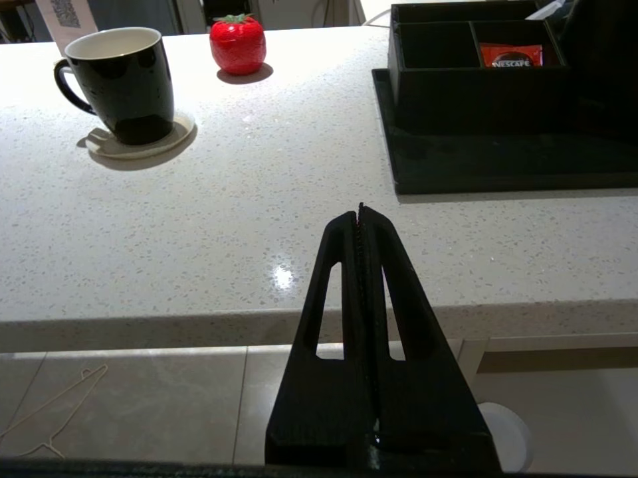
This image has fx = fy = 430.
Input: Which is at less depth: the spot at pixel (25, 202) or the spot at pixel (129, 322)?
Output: the spot at pixel (129, 322)
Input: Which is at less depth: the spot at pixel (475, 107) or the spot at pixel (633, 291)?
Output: the spot at pixel (633, 291)
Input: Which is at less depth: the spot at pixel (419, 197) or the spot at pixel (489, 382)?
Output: the spot at pixel (419, 197)
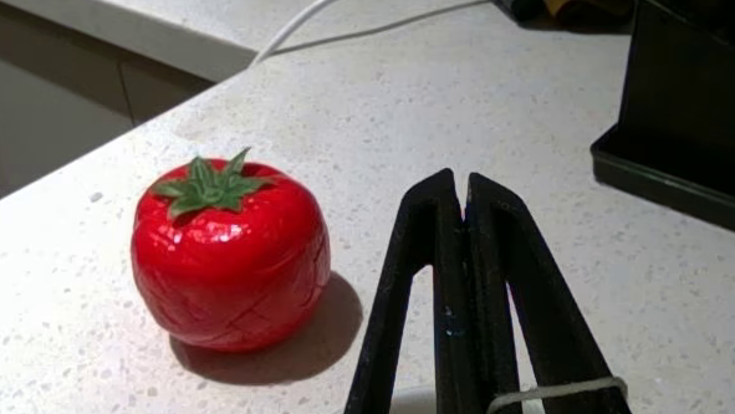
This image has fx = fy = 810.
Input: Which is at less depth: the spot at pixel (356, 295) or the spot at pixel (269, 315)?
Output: the spot at pixel (269, 315)
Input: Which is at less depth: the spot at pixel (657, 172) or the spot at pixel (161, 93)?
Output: the spot at pixel (657, 172)
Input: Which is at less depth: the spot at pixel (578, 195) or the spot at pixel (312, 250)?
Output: the spot at pixel (312, 250)
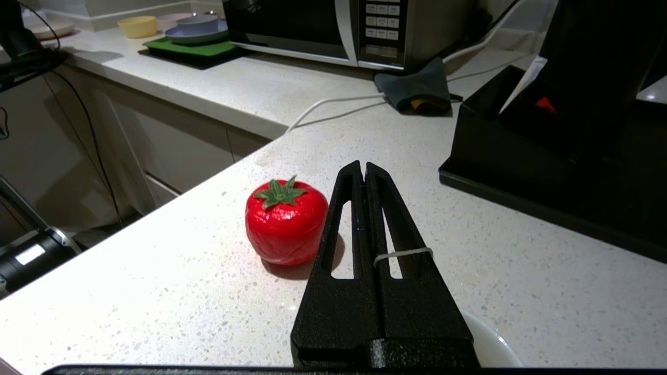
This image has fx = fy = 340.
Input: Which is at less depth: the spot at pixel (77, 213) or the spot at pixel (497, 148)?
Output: the spot at pixel (497, 148)
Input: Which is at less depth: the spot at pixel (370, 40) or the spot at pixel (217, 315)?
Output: the spot at pixel (217, 315)
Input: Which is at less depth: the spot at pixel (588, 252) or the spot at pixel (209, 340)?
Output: the spot at pixel (209, 340)
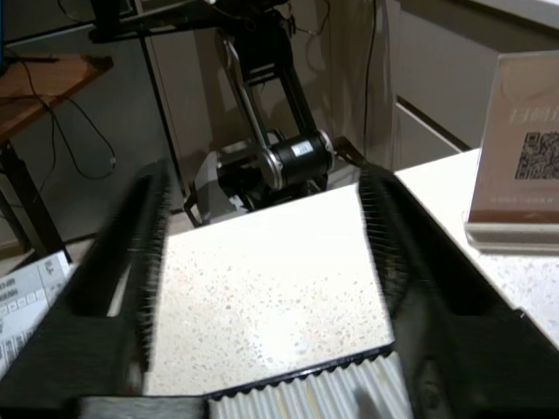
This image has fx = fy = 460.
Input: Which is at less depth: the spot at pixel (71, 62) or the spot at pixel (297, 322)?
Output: the spot at pixel (297, 322)
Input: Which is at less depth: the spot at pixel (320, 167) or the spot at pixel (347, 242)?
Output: the spot at pixel (347, 242)
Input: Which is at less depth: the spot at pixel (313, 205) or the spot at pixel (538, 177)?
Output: the spot at pixel (538, 177)
